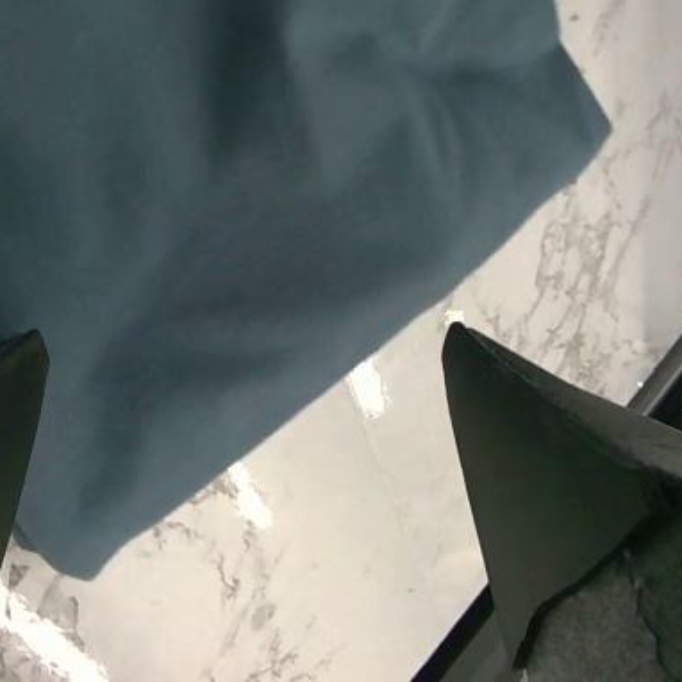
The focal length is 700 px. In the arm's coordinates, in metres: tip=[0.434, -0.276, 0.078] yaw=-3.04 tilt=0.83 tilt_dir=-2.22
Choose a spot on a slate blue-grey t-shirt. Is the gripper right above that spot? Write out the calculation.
Slate blue-grey t-shirt: pixel (179, 100)
Where the gripper would land: (145, 289)
Error right in the image ≈ 0.011 m
Error up in the image ≈ 0.047 m
Image right, in the arm's axes = (cos(yaw), sin(yaw)) = (cos(-3.04), sin(-3.04)) = (-0.995, -0.101)
Image up, in the arm's axes = (-sin(yaw), cos(yaw)) = (0.101, -0.995)
Move = error right · image right + error up · image up = 0.011 · (-0.995, -0.101) + 0.047 · (0.101, -0.995) = (-0.006, -0.048) m
New position = tip + move = (0.434, -0.276) + (-0.006, -0.048) = (0.428, -0.324) m
Distance to move = √((-0.006)² + (-0.048)²) = 0.048 m
Lined up (within 0.02 m)? 0.048 ≥ 0.02, so no
